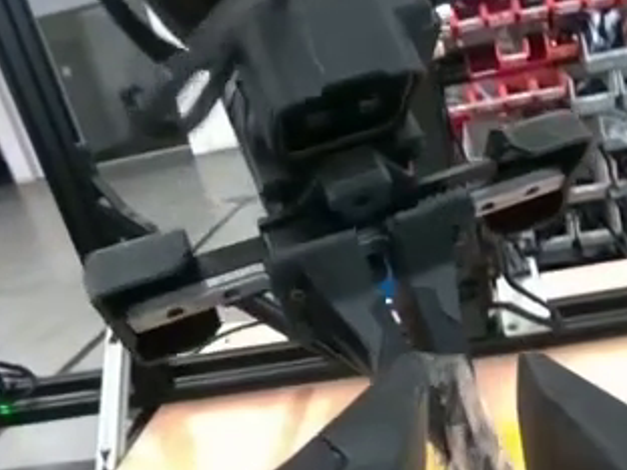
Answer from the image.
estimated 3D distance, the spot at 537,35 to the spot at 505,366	1.720 meters
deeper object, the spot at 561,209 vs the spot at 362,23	the spot at 561,209
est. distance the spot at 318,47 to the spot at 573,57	2.080 meters
